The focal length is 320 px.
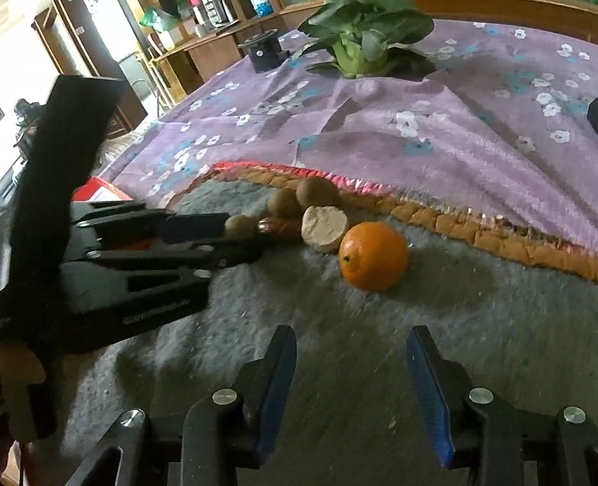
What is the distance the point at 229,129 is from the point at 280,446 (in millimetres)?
345

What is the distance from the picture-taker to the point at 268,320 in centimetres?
17.7

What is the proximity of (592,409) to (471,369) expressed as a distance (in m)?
0.064

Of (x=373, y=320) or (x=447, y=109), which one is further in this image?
(x=447, y=109)

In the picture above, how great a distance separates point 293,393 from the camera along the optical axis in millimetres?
145

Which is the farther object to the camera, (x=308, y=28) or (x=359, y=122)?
(x=308, y=28)

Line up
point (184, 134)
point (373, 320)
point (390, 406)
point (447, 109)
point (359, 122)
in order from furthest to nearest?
point (184, 134)
point (359, 122)
point (447, 109)
point (373, 320)
point (390, 406)

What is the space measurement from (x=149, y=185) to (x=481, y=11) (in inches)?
44.59

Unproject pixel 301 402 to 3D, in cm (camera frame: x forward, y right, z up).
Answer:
(14.1, -0.1, -7.6)

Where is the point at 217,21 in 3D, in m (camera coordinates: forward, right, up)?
(1.477, -0.515, 1.250)

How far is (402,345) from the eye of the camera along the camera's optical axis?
0.460ft

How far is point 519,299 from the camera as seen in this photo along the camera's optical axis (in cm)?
12.7

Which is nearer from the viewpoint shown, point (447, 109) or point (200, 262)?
point (200, 262)

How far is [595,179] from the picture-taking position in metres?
0.151

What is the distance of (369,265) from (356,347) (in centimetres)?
4.1

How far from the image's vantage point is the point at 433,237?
0.167 metres

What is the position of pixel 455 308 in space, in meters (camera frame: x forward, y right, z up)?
(0.140, 0.075, -0.032)

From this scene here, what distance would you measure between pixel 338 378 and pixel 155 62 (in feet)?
7.603

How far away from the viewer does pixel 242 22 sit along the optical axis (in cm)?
133.6

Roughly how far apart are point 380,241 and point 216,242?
9.3 cm

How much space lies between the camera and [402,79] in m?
0.282

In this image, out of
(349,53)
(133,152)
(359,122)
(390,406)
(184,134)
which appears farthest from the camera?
(133,152)

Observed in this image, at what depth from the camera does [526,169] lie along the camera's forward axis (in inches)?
6.57
